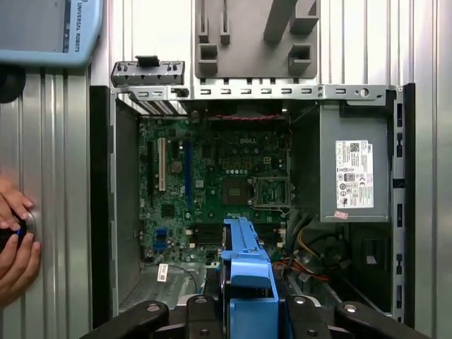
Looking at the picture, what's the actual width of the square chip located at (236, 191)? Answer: 0.043 metres
